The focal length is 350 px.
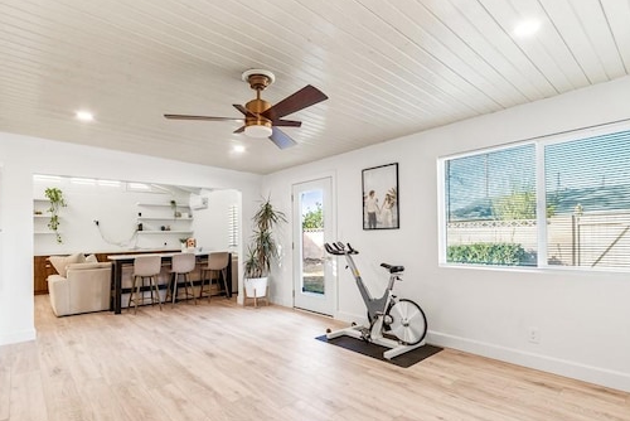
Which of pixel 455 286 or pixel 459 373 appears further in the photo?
pixel 455 286

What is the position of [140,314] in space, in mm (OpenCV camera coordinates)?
(-2797, 1672, 5375)

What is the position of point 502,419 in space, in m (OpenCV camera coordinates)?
(1.25, 1.40, 2.29)

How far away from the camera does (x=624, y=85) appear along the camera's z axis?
114 inches

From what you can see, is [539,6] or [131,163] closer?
[539,6]

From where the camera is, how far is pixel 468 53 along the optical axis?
246cm

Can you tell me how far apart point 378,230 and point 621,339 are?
2.51 meters

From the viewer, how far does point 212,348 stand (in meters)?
3.72

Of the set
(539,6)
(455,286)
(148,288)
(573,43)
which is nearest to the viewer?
(539,6)

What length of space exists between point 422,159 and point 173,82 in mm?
2779

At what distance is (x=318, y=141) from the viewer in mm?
4469

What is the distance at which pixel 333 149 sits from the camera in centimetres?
486

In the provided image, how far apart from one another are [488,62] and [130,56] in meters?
2.46

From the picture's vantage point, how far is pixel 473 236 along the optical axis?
12.5 ft

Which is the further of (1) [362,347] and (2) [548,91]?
(1) [362,347]

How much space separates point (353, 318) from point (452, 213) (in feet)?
6.47

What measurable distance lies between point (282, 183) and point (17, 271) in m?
3.90

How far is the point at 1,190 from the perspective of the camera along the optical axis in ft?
13.0

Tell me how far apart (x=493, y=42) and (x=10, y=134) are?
504cm

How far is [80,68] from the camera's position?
248 centimetres

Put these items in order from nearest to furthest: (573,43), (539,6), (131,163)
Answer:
(539,6) → (573,43) → (131,163)

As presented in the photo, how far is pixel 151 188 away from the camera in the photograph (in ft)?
29.9

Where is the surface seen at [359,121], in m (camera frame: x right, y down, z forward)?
(0.46, -0.92, 3.75)
